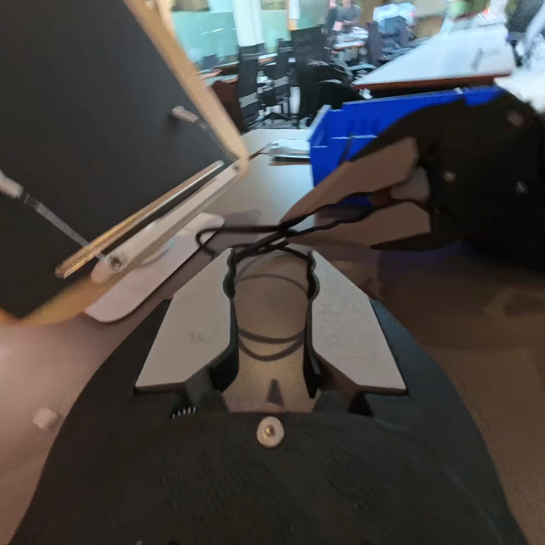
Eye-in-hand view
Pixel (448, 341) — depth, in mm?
194mm
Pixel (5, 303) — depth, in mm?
151mm
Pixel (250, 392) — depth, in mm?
188mm
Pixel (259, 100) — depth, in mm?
2648mm
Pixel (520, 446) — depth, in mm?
142mm
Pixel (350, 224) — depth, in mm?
165mm
